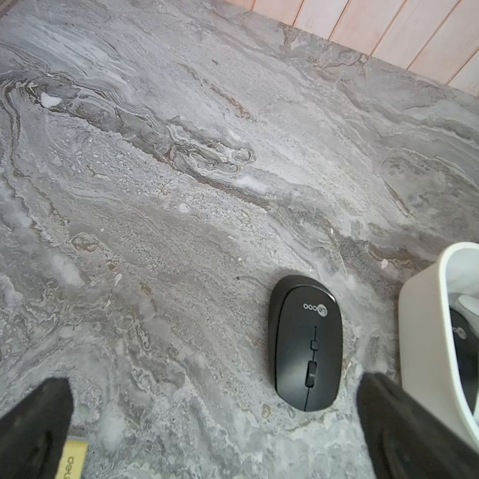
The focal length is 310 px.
<question>Distance the end effector must still advance to draw level with the black mouse seen at 305,326, in inches? Digits only.</question>
<answer>4.3</answer>
<question>does the tool need to go right to center on the black mouse seen at 305,326
Reply YES or NO.</question>
<answer>YES</answer>
